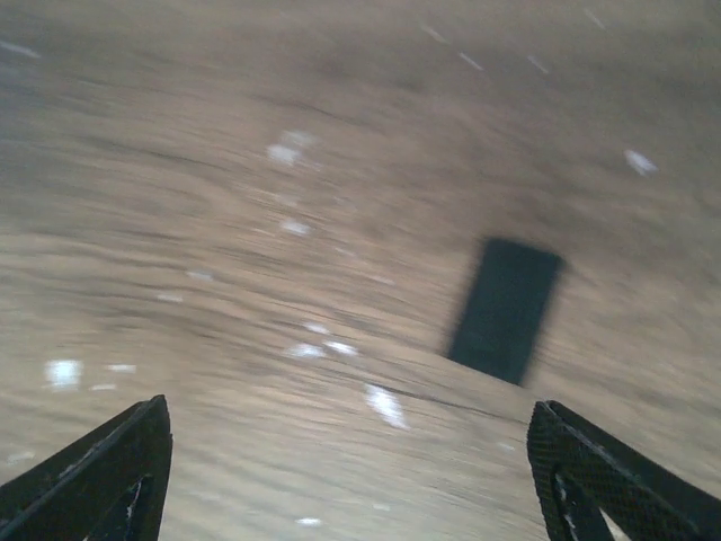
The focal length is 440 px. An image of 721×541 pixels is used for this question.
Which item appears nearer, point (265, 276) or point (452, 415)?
point (452, 415)

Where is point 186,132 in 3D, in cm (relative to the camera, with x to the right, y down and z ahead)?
(-10.6, -8.5, 26.8)

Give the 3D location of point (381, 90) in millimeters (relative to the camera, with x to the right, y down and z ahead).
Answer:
(12, -98, 238)

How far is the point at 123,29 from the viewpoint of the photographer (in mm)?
291

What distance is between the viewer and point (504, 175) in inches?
8.49

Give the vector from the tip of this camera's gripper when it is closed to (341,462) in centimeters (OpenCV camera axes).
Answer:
(-1.0, 6.2, 12.5)

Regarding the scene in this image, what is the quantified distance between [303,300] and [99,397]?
0.469 ft

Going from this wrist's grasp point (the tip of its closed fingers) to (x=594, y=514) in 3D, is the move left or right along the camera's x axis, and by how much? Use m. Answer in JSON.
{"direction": "right", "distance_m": 0.034}

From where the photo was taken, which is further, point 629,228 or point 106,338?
point 106,338

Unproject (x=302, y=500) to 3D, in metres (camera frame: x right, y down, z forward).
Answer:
(-0.029, 0.118, 0.223)

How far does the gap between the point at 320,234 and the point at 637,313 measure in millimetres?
155

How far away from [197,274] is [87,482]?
20.0 cm

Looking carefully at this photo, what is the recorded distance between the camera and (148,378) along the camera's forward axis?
0.837 ft

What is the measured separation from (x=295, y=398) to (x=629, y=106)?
0.22 meters

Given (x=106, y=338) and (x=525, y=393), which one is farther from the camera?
(x=106, y=338)

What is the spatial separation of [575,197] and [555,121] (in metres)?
0.04

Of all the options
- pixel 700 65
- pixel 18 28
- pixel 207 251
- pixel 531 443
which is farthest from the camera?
pixel 18 28

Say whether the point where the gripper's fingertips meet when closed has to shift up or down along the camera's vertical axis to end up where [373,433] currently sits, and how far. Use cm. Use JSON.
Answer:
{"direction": "down", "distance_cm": 4.6}

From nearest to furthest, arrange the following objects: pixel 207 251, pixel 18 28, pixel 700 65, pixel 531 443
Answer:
pixel 531 443 < pixel 700 65 < pixel 207 251 < pixel 18 28

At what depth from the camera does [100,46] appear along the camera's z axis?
0.29 metres

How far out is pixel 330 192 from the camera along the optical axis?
23.9 cm

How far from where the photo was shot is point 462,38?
22.9 centimetres

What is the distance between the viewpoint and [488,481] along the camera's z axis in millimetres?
201

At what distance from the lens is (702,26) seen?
0.20 m

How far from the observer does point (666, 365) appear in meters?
0.19

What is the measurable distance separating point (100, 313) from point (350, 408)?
0.551ft

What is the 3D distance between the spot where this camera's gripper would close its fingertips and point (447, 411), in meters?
0.13
